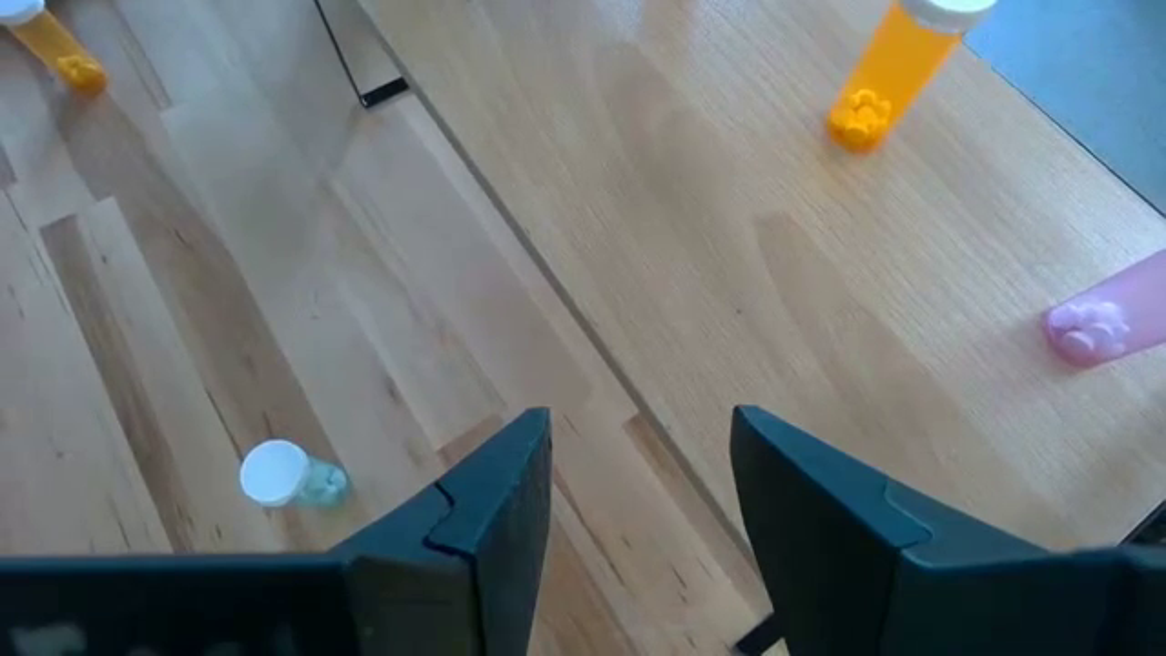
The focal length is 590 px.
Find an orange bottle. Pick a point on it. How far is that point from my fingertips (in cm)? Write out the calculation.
Where the fingertips would meet: pixel (651, 429), depth ≈ 10.9 cm
Orange bottle: pixel (888, 64), depth ≈ 18.6 cm
Ahead = object depth - fingertip depth = 18.6 - 10.9 = 7.7 cm
Right of the fingertips ≈ 8.3 cm
Down from the fingertips ≈ -10.2 cm
Total distance = √(ahead² + right² + down²) = √(7.7² + 8.3² + (-10.2)²) = 15.2 cm
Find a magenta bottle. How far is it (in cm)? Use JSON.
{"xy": [1115, 314], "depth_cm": 17.9}
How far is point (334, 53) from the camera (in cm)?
41.3
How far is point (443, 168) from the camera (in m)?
0.383
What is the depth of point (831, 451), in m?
0.085
